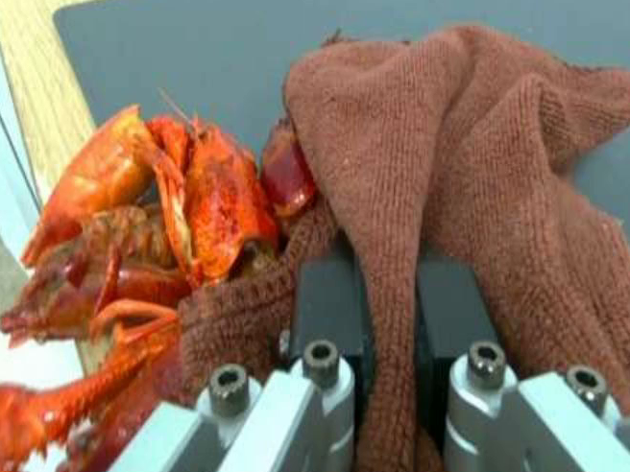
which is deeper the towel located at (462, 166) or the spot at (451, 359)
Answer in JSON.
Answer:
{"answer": "towel located at (462, 166)"}
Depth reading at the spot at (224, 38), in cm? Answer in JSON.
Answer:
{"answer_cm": 26}
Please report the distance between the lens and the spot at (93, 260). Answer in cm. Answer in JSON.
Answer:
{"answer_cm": 15}
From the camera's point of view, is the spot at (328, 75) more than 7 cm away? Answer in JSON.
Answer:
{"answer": true}
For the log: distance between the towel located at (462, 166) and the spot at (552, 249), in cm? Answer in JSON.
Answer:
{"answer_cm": 4}
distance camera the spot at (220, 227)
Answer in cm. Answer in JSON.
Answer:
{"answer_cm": 16}
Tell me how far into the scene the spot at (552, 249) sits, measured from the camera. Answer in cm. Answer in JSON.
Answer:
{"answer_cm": 12}
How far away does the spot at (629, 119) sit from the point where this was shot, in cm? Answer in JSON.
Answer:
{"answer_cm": 18}
